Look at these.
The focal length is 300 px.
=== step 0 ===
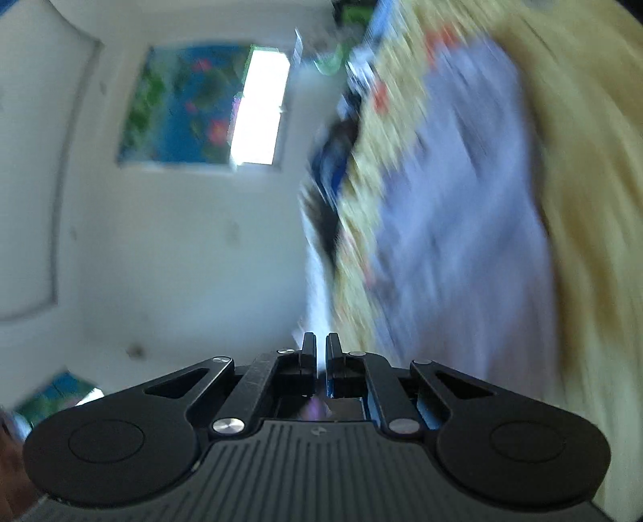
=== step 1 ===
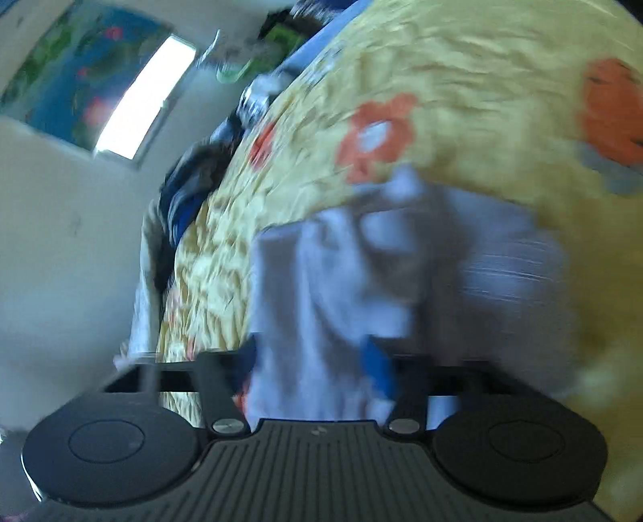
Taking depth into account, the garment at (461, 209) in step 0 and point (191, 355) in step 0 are 2.65 meters apart.
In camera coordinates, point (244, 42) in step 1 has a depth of 1.62 meters.
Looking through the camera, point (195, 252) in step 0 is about 2.31 meters away.
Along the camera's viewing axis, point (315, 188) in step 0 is 1.40 meters out.
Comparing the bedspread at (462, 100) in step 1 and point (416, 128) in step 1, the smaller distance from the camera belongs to the bedspread at (462, 100) in step 1.
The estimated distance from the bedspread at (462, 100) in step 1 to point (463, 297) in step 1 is 0.14 meters.
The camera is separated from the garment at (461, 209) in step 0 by 0.25 meters.
